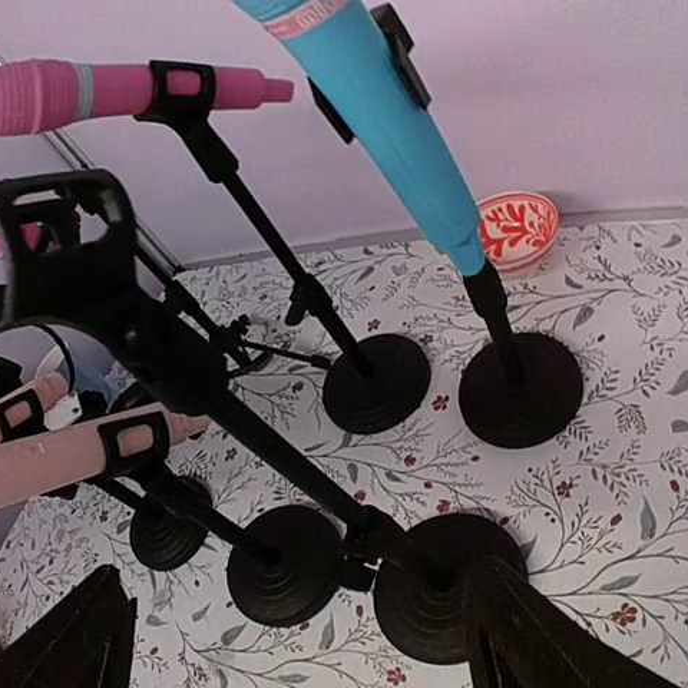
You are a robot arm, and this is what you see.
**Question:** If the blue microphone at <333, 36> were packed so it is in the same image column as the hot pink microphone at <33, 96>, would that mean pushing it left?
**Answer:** Yes.

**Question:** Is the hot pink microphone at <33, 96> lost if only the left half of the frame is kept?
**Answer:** No.

